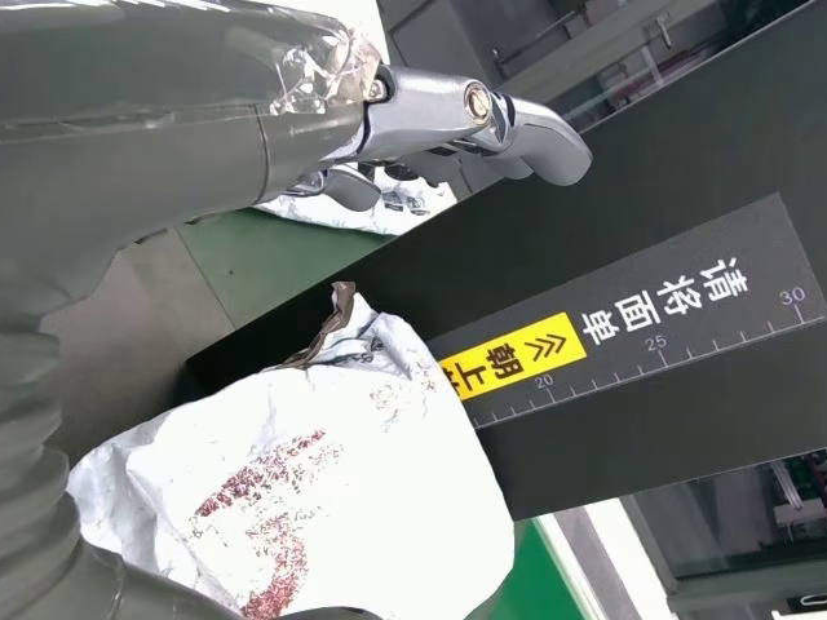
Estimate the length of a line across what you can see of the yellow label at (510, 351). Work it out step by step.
Real size ≈ 1.8 cm
Opposite edges: (505, 336), (521, 379)
Size in the image = sqrt((521 - 505)^2 + (379 - 336)^2) = 46 px
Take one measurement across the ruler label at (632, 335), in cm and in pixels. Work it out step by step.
Real size ≈ 4.1 cm
Opposite edges: (604, 266), (649, 375)
Size in the image = sqrt((649 - 604)^2 + (375 - 266)^2) = 118 px
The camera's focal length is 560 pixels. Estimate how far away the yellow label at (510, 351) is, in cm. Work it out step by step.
Depth = focal length * real size / size in the image = 560 * 1.8 / 46 = 21.9 cm
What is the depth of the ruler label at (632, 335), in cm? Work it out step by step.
Depth = focal length * real size / size in the image = 560 * 4.1 / 118 = 19.5 cm
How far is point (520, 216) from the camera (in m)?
0.20
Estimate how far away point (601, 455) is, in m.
0.21
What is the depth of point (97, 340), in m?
0.25
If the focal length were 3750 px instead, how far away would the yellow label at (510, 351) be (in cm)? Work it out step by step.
Depth = focal length * real size / size in the image = 3750 * 1.8 / 46 = 146.7 cm
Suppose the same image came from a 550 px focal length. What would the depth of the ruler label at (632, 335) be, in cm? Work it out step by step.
Depth = focal length * real size / size in the image = 550 * 4.1 / 118 = 19.1 cm
